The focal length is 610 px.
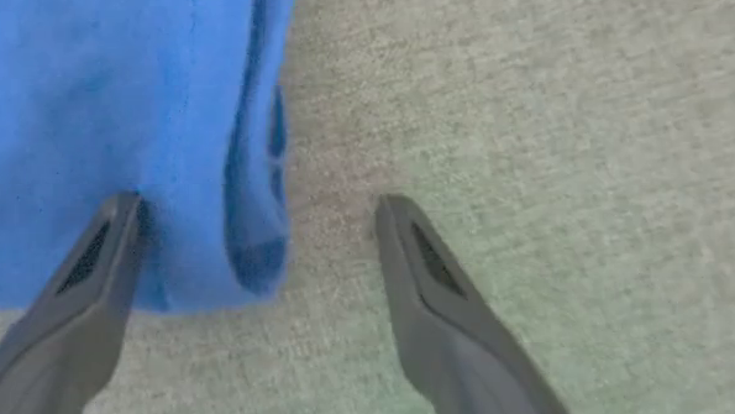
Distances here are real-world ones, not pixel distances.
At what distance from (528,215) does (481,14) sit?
35 millimetres

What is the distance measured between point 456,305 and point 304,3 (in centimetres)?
5.6

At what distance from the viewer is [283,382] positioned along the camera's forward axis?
10.5 centimetres

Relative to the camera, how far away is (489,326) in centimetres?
8.3

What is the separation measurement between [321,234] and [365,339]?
0.061 ft

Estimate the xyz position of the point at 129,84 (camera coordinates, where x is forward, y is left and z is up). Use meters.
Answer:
(0.092, 0.038, 0.019)

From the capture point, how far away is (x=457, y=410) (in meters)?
0.078

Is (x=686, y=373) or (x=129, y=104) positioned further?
(x=686, y=373)

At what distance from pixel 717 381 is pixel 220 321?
84 millimetres

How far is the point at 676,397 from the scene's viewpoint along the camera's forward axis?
0.115m

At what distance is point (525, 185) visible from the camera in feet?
0.360

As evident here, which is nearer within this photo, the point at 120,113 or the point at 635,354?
the point at 120,113

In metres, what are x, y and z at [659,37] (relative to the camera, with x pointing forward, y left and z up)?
(0.113, -0.050, 0.030)

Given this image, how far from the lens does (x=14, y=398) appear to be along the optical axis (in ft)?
0.213

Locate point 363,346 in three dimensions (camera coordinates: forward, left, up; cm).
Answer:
(10.7, 0.1, -2.3)

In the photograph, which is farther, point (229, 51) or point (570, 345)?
point (570, 345)

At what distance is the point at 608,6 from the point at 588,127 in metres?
0.022

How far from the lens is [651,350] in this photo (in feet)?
0.373

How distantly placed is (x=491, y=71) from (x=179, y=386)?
75 millimetres

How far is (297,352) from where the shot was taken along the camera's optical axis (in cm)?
10.5

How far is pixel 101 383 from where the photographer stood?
81 mm
